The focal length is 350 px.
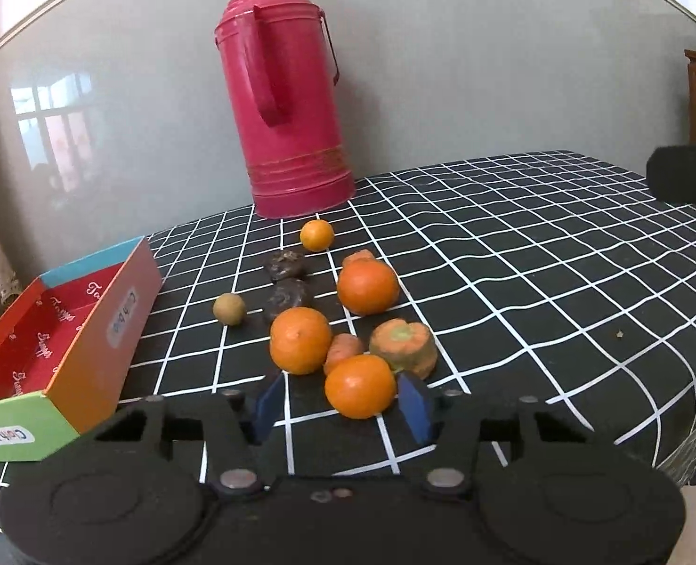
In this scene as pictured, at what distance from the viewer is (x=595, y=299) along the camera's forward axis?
208 millimetres

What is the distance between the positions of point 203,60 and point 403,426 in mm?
585

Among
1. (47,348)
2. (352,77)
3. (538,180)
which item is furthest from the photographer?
(352,77)

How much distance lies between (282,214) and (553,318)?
36.1cm

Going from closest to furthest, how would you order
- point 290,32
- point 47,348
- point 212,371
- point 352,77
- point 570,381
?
point 570,381
point 212,371
point 47,348
point 290,32
point 352,77

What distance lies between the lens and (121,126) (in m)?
0.47

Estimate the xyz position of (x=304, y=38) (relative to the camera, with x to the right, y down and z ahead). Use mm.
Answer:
(-53, -305, 360)

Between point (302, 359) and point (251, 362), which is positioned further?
point (251, 362)

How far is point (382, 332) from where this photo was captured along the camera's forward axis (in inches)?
7.40

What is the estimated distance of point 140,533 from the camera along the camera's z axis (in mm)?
38

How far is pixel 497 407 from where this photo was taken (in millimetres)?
88

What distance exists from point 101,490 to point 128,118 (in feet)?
2.04

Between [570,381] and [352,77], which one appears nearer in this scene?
[570,381]

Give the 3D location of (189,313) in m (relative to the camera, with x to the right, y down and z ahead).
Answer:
(-0.141, 0.026, 0.288)

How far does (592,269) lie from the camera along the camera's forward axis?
9.45 inches

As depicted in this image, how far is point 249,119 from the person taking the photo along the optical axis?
400 mm

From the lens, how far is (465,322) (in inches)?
8.52

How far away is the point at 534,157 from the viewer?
570mm

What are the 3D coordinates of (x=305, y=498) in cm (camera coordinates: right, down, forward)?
(-0.7, 3.8, 5.4)

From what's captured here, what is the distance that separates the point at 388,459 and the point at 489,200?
355 mm

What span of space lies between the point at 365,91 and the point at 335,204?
0.23 m

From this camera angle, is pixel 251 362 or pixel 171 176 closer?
pixel 251 362

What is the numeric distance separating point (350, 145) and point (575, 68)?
55.6 cm
